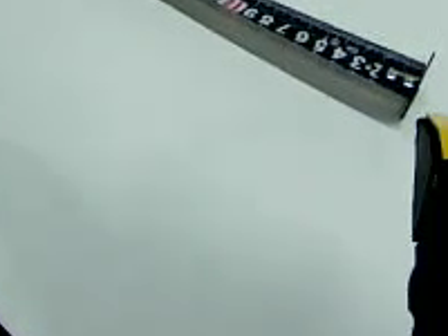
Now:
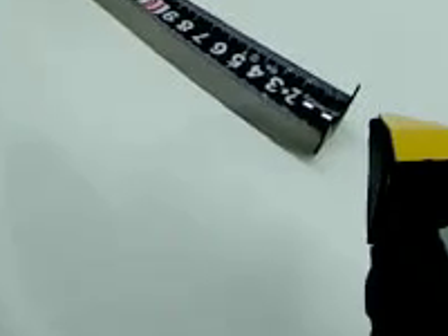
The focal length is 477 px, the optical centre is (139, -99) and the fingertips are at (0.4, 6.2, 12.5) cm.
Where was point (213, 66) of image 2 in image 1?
[300, 53]
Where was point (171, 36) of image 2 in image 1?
[254, 31]
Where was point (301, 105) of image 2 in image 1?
[385, 77]
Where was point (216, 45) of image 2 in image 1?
[299, 34]
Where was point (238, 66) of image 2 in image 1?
[322, 50]
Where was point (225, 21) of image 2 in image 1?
[302, 12]
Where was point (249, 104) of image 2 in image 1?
[336, 82]
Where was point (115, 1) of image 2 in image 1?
[192, 4]
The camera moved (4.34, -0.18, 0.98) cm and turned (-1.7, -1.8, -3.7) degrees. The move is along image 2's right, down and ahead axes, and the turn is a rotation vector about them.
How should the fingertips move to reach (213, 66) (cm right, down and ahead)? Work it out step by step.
Same point in image 1: (300, 53)
Lens distortion: too large to triangulate
Depth by eye: about 19.1 cm
Right of the camera: about 3.2 cm
Down from the camera: about 6.9 cm
Offset = (right, down, depth) - fingertips = (3.2, 6.9, 19.1) - (0.4, 6.2, 12.5) = (2.8, 0.7, 6.6) cm
Between the fingers? no
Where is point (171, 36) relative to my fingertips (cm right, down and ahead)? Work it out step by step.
Same point in image 1: (254, 31)
Lens distortion: small
Corrected for the turn = (254, 31) rotated by (1.7, 1.8, 3.7) degrees = (261, 24)
Parallax in x = 261 - 171 = 90 px
Pixels from centre = 261 - 139 = 122 px
Depth = (focal length * move right - pixels from centre * move ahead) / parallax = (477 * 4.34 - 122 * 0.98) / 90 = (2070.18 - 119.56) / 90 = 1950.62 / 90 = 21.7 cm
Right of the camera: about 1.5 cm
Down from the camera: about 6.3 cm
Offset = (right, down, depth) - fingertips = (1.5, 6.3, 21.7) - (0.4, 6.2, 12.5) = (1.1, 0.1, 9.2) cm
Between the fingers? no
